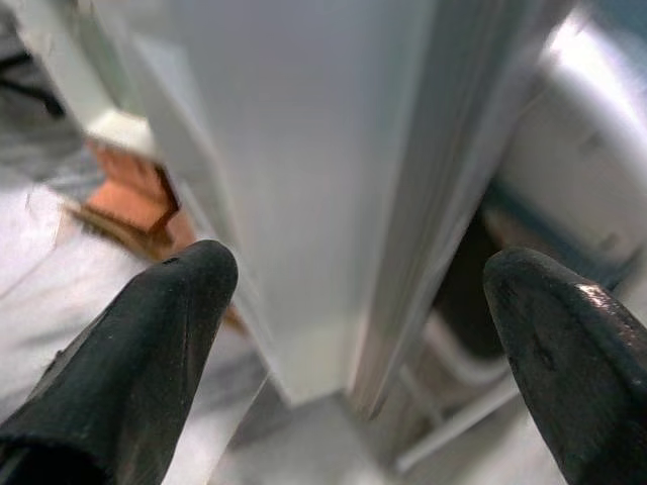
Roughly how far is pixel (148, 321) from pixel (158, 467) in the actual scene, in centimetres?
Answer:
2.5 cm
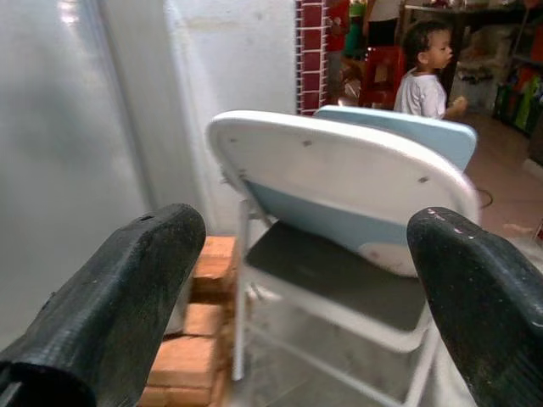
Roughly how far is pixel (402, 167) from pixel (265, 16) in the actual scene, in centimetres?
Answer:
63.2 cm
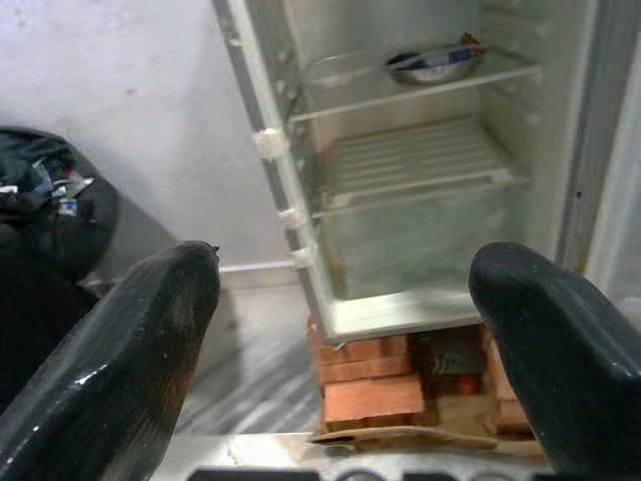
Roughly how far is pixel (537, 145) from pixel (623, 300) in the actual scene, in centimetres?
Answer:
25.3 cm
